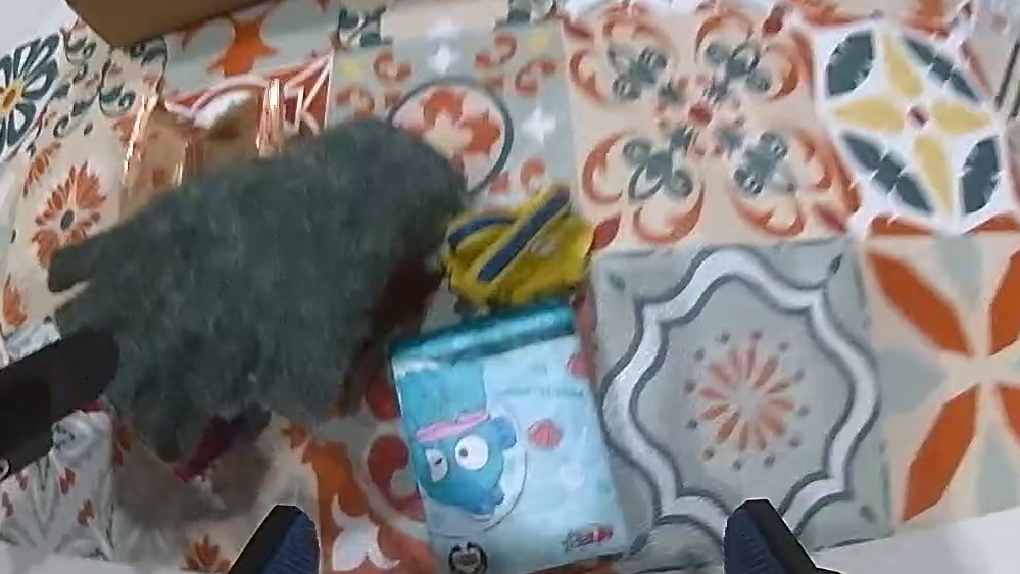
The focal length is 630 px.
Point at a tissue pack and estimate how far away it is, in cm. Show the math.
Location: (508, 437)
Edges: (478, 317), (547, 571)
Apparent span = sqrt((547 - 478)^2 + (571 - 317)^2) = 263 px
Real span ≈ 7.0 cm
Depth = focal length * real span / apparent span = 630 * 7.0 / 263 = 16.8 cm
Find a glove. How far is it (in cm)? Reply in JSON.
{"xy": [275, 273], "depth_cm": 15.6}
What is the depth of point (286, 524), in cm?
10.8
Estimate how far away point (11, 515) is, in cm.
20.8
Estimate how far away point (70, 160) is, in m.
0.243
